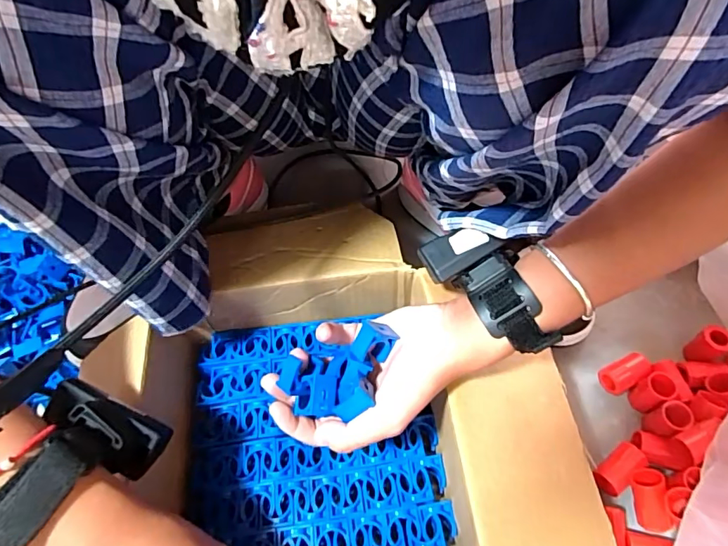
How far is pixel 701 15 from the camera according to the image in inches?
4.69

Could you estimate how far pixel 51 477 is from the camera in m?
0.238

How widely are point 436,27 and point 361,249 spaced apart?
0.803 ft

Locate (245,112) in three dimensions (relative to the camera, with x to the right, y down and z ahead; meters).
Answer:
(-0.082, -0.111, 0.336)

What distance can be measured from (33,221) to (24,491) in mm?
127

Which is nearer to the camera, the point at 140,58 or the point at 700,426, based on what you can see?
the point at 140,58

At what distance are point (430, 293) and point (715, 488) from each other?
0.731ft

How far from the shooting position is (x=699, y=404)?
0.381 m

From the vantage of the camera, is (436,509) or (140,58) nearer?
(140,58)

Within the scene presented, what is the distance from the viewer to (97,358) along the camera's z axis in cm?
41.4

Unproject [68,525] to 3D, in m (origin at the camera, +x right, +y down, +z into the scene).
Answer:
(-0.145, 0.124, 0.242)

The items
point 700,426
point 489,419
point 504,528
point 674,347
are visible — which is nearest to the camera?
point 504,528

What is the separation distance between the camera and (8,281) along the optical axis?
483 mm

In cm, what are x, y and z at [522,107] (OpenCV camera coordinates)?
(5.9, -6.2, 17.9)

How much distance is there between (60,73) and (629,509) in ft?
1.464

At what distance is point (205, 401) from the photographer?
0.401m

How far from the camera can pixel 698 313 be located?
463mm

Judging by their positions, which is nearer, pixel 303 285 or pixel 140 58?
pixel 140 58

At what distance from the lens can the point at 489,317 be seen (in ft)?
0.975

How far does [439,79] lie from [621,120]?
72mm

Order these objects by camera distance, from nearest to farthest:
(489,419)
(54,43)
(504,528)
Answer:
(54,43) → (504,528) → (489,419)

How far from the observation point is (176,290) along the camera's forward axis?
12.71 inches

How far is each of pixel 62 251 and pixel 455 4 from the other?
0.209 m
